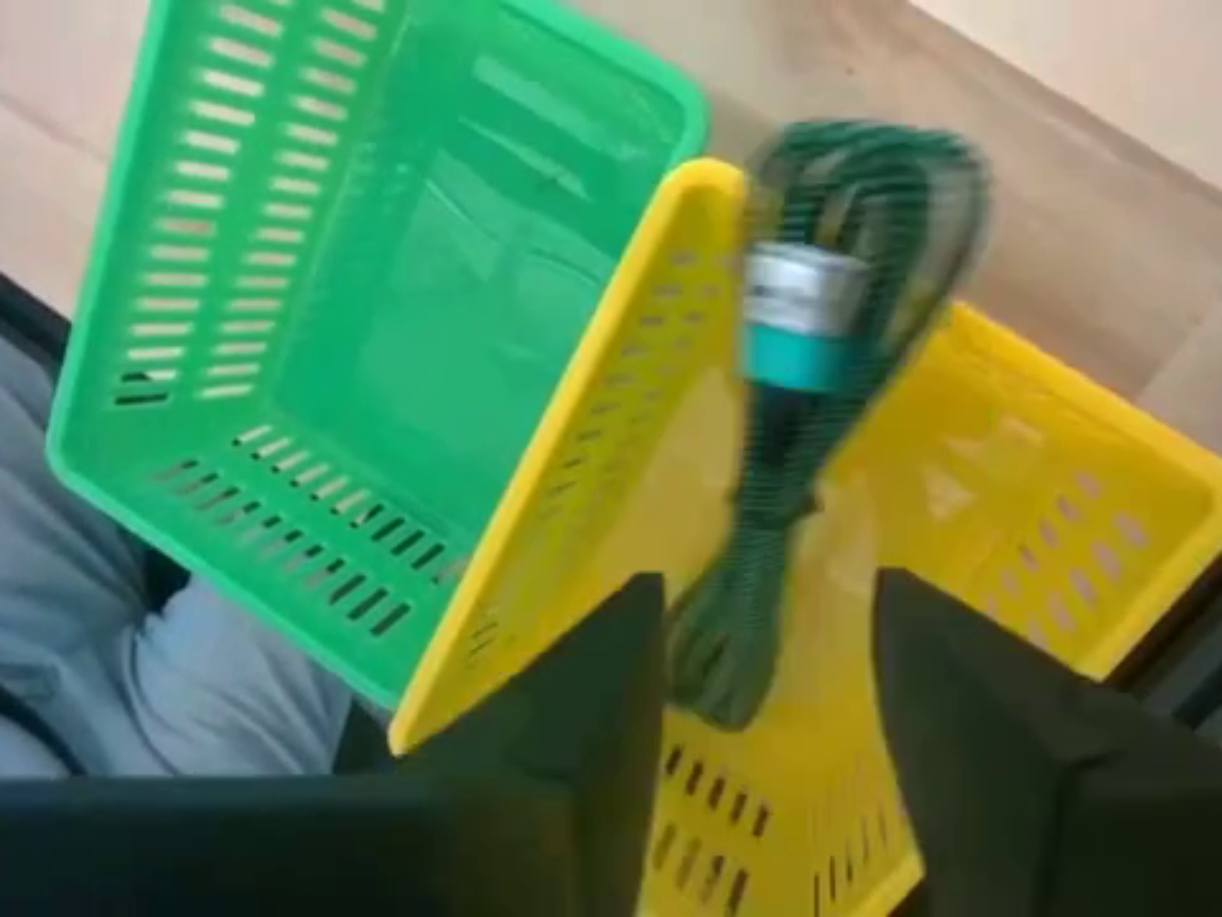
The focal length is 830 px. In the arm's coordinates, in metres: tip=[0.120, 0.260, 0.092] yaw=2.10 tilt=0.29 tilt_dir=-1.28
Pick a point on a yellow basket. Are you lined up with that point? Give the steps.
Yellow basket: at (1004, 485)
Going straight down, the gripper lands at: (854, 425)
Offset right in the picture ≈ 0.036 m
Offset up in the picture ≈ -0.012 m
Picture right, in the arm's axes = (cos(yaw), sin(yaw)) = (cos(2.10), sin(2.10)) = (-0.505, 0.863)
Picture up, in the arm's axes = (-sin(yaw), cos(yaw)) = (-0.863, -0.505)
Move = offset right × picture right + offset up × picture up = 0.036 × (-0.505, 0.863) + (-0.012) × (-0.863, -0.505) = (-0.008, 0.037) m
New position = tip + move = (0.120, 0.260) + (-0.008, 0.037) = (0.112, 0.297) m
Length of the move = √((-0.008)² + 0.037²) = 0.038 m
Lined up (within 0.02 m)? 0.038 ≥ 0.02, so no
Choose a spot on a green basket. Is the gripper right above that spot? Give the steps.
Green basket: at (393, 156)
Going straight down, the gripper lands at: (854, 425)
Offset right in the picture ≈ -0.124 m
Offset up in the picture ≈ 0.064 m
Picture right, in the arm's axes = (cos(yaw), sin(yaw)) = (cos(2.10), sin(2.10)) = (-0.505, 0.863)
Picture up, in the arm's axes = (-sin(yaw), cos(yaw)) = (-0.863, -0.505)
Move = offset right × picture right + offset up × picture up = -0.124 × (-0.505, 0.863) + 0.064 × (-0.863, -0.505) = (0.007, -0.139) m
New position = tip + move = (0.120, 0.260) + (0.007, -0.139) = (0.127, 0.121) m
Length of the move = √(0.007² + (-0.139)²) = 0.139 m
Lined up (within 0.02 m)? 0.139 ≥ 0.02, so no
